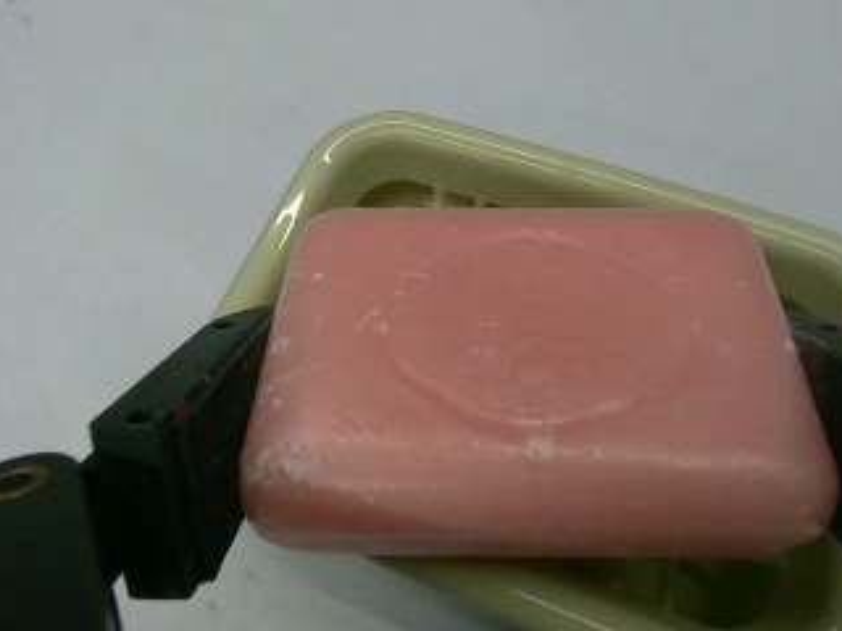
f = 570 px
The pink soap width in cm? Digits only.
4.9
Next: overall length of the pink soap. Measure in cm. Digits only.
7.1
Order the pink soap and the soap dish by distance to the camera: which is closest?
pink soap
